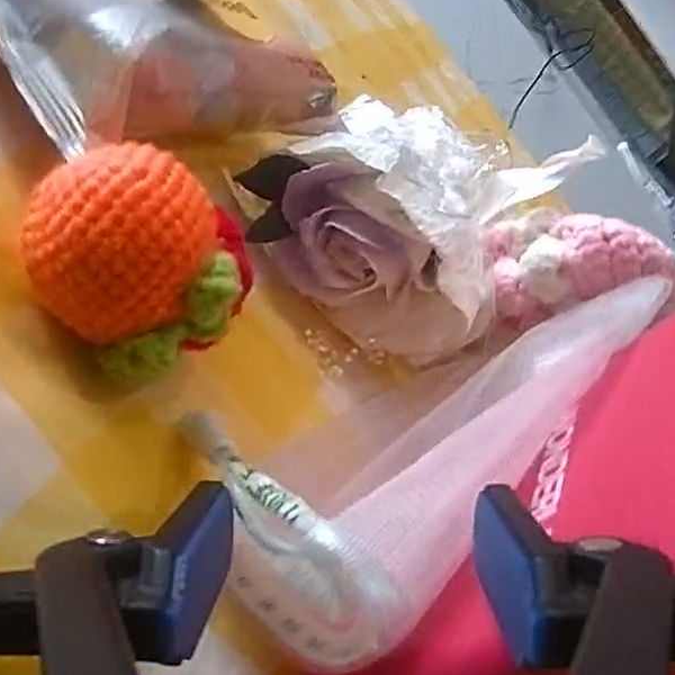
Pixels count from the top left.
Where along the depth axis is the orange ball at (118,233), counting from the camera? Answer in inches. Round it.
approximately 6 in
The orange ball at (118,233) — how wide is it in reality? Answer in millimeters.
approximately 39 mm
